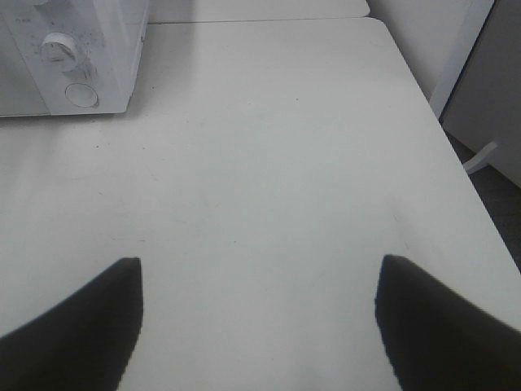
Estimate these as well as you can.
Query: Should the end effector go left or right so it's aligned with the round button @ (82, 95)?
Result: left
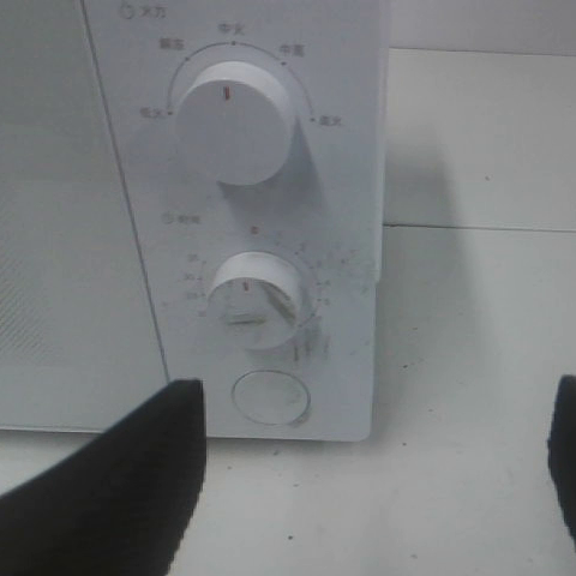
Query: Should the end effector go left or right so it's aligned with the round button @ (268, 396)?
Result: left
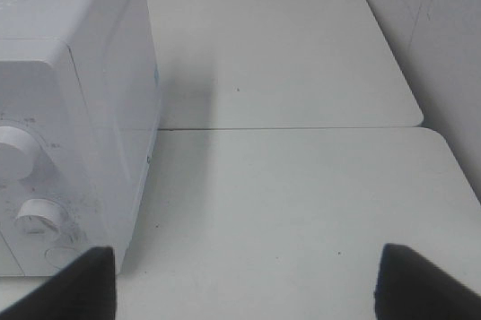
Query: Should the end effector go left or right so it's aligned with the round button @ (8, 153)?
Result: left
